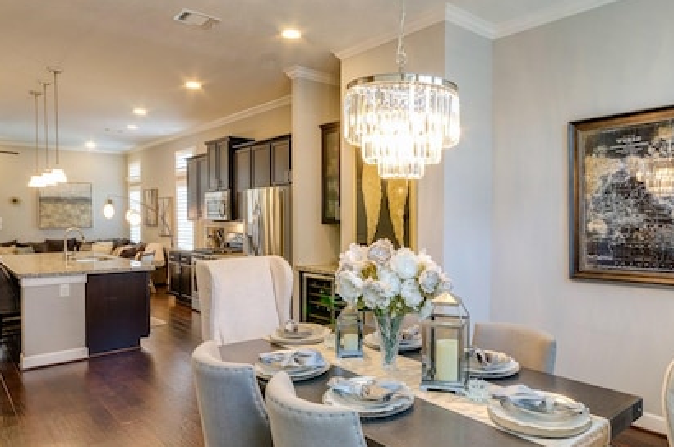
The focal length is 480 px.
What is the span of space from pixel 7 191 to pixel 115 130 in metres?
3.48

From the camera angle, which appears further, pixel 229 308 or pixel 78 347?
pixel 78 347

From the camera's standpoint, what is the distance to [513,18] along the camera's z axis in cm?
351

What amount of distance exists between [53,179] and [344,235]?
4170 millimetres

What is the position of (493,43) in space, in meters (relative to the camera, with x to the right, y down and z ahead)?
(1.29, -1.47, 3.74)

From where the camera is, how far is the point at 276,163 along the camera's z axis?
236 inches

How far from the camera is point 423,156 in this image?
224 cm

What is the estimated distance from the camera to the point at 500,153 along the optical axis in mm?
3720

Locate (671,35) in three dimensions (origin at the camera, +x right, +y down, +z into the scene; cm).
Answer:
(212, -119, 276)

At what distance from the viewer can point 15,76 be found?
5675mm

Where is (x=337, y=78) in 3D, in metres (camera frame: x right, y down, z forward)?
(0.03, -1.60, 5.24)

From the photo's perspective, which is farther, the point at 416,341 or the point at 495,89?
the point at 495,89

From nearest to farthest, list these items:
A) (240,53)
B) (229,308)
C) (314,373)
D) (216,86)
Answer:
(314,373)
(229,308)
(240,53)
(216,86)

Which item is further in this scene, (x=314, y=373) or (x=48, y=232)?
(x=48, y=232)

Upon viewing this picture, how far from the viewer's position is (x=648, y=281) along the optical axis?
2.89 meters

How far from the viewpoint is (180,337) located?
19.3 feet

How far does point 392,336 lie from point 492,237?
2.11m

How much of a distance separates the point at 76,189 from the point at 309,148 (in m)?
8.35

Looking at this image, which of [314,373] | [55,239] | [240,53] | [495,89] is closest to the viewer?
[314,373]

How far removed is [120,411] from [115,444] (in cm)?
57

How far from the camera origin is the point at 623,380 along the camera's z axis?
304cm

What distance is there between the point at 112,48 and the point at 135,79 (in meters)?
1.07

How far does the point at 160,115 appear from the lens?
7741 mm
